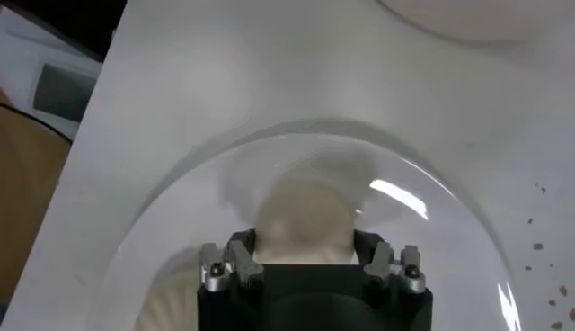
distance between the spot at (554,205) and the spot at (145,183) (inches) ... 13.8
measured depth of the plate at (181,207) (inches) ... 8.7
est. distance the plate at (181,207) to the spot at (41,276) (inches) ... 5.0
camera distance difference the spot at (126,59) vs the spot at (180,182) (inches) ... 1.5
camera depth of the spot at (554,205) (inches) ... 10.1
